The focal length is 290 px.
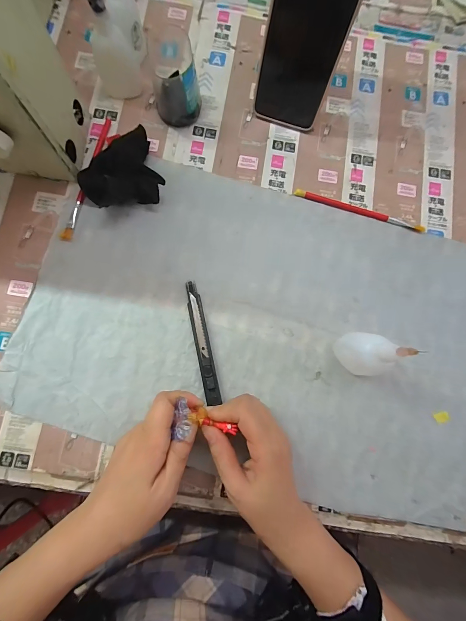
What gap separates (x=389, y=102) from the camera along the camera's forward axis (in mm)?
359

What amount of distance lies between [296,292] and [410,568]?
3.827 feet

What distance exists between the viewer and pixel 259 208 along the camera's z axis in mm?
323

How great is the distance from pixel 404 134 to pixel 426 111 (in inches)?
1.75

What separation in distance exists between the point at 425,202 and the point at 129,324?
1.207 ft

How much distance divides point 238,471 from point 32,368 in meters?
0.220

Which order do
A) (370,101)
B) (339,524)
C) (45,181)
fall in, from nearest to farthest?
(339,524) → (45,181) → (370,101)

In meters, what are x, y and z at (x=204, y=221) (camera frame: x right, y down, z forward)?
(-0.032, -0.098, 0.316)

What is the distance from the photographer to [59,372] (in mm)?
281

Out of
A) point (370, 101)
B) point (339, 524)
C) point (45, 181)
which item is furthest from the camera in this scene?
point (370, 101)

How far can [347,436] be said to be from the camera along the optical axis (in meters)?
0.291

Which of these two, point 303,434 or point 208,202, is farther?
point 208,202

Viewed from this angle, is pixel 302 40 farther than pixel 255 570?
Yes

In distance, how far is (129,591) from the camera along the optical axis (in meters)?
0.275

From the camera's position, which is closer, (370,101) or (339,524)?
(339,524)

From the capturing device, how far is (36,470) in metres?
0.268

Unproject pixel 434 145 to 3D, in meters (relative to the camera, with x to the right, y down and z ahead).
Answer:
(0.249, -0.204, 0.352)

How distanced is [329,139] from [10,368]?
434 millimetres

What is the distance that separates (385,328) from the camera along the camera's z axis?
306 mm

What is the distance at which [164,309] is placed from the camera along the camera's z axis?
0.986 feet

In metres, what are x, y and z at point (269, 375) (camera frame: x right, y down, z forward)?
(0.038, 0.068, 0.296)

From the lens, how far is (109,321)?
0.969 feet

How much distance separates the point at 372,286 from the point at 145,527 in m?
0.307
